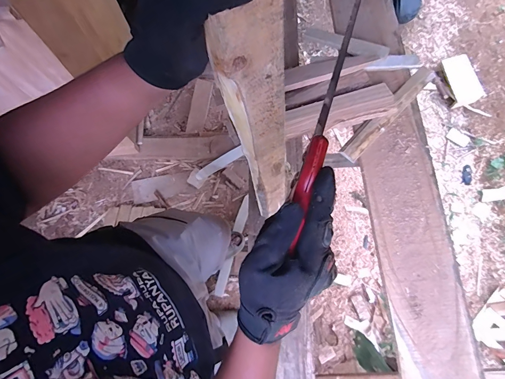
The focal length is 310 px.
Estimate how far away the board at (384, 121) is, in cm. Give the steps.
Endpoints: (430, 68), (345, 157)
Actual size ≈ 34.6 cm
Size in the image = √((430 - 345)² + (157 - 68)²) = 123 px
Depth = focal length × actual size / size in the image = 310 × 34.6 / 123 = 87.2 cm
